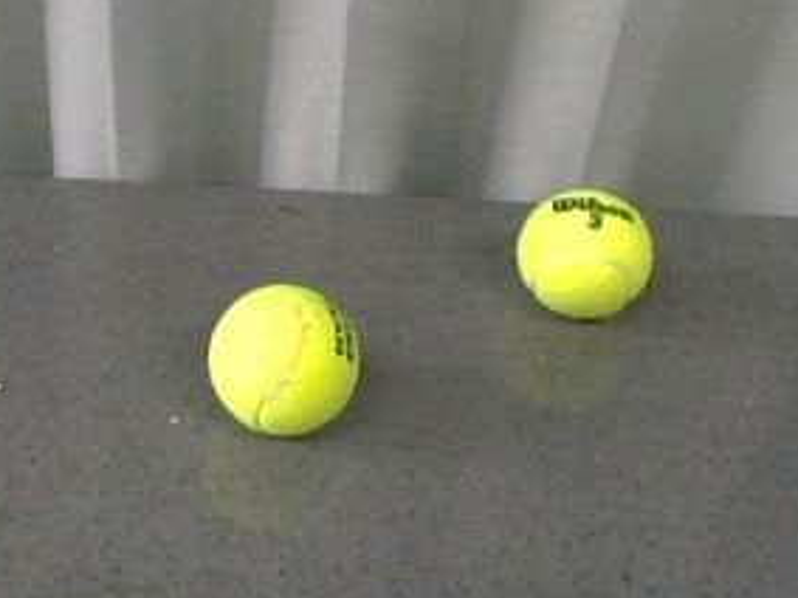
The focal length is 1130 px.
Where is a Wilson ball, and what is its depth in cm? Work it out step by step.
Position in the image: (582, 246)
Opposite edges: (517, 255), (652, 255)
Span in pixels = 652 - 517 = 135 px
True span ≈ 6.8 cm
Depth = focal length * true span / span in pixels = 1130 * 6.8 / 135 = 56.9 cm
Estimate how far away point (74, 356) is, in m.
0.548
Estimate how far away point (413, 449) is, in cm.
50.5
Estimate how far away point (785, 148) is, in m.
0.694
